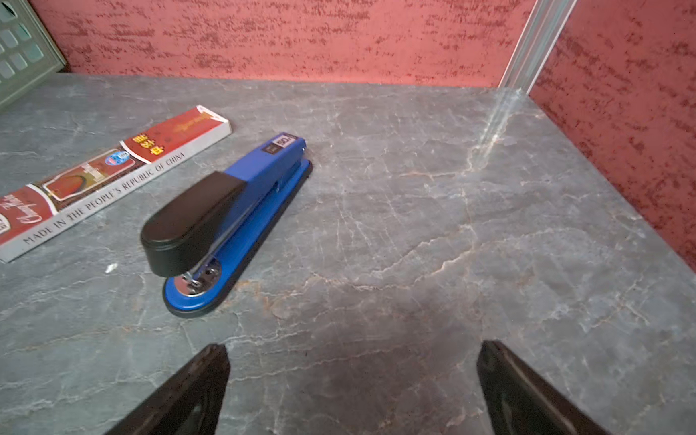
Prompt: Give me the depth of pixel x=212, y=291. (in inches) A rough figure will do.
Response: About 7 in.

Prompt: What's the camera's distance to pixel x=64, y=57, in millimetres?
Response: About 368 mm.

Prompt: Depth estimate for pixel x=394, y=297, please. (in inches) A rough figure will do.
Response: Pixel x=394, y=297 sits about 8 in away.

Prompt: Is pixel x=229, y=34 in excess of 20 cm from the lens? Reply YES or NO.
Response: YES

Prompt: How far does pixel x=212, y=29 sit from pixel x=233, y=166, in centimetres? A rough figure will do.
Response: Close to 28 cm.

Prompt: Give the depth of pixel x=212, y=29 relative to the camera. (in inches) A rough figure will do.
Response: Roughly 14 in.

